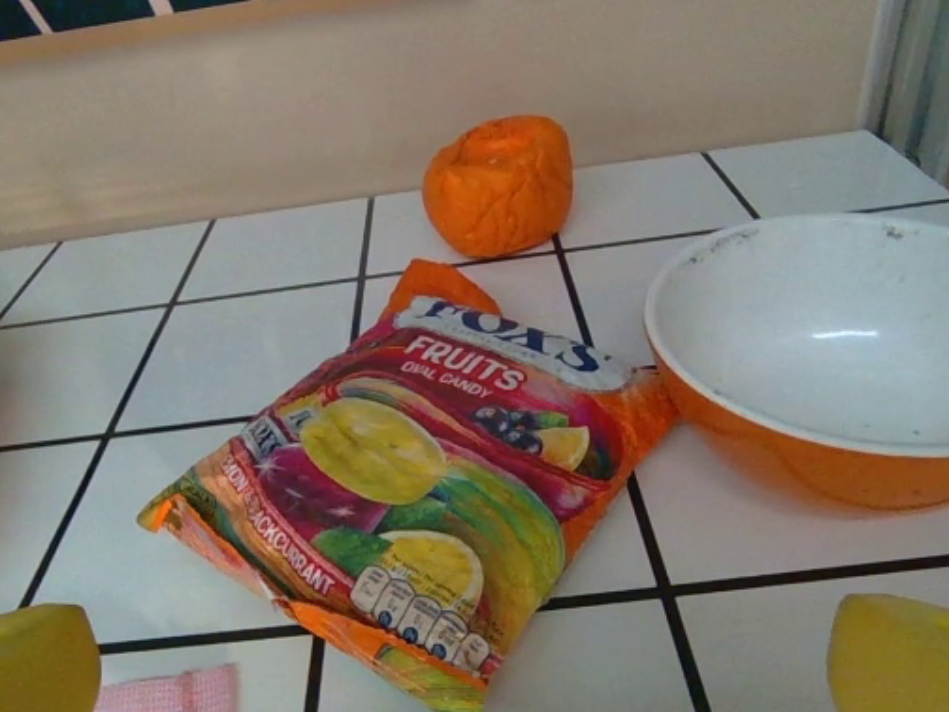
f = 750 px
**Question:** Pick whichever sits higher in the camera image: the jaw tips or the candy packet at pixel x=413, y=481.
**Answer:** The candy packet at pixel x=413, y=481

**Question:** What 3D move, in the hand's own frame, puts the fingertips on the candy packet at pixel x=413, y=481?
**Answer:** 0.4 in left, 2.1 in down, 4.3 in forward

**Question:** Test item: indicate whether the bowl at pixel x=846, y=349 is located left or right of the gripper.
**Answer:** Right

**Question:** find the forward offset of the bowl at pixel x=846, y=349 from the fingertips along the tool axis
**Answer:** 6.3 in

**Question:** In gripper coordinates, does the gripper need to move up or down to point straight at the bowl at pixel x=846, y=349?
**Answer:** Down

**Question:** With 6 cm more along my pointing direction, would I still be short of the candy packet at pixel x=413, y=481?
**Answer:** Yes

